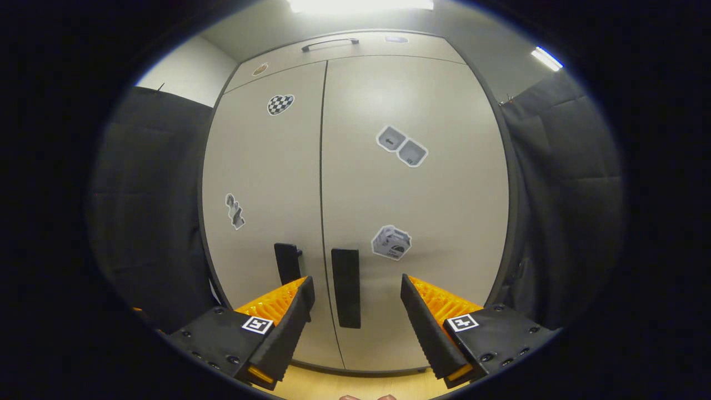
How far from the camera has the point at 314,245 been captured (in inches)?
8.65

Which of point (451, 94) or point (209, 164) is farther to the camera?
point (209, 164)

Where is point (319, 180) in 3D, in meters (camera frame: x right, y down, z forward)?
(-0.047, -0.033, 0.214)

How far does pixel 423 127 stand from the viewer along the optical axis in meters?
0.19

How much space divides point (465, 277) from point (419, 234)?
10.3 cm

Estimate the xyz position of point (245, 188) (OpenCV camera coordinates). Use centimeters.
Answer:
(-16.9, -2.6, 23.1)

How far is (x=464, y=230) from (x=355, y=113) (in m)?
0.22

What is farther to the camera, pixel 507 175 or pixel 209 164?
pixel 209 164

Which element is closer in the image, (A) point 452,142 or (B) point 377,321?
(A) point 452,142

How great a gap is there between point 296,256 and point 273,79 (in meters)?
0.34

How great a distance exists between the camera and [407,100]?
192 millimetres

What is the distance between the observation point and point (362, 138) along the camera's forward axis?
0.20m

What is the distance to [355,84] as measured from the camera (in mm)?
201

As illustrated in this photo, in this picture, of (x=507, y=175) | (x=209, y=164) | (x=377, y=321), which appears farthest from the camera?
(x=209, y=164)

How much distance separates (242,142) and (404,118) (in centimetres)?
24.8

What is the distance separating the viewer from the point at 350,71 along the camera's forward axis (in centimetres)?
20.0

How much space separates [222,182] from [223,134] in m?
0.11

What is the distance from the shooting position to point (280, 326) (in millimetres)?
67

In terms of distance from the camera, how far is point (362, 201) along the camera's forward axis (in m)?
0.21

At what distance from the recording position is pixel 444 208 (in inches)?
7.63

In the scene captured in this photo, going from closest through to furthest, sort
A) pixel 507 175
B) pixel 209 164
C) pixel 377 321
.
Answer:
pixel 507 175 → pixel 377 321 → pixel 209 164

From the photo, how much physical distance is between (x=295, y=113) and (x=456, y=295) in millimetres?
373

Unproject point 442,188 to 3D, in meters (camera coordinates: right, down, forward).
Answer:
(0.100, -0.020, 0.193)
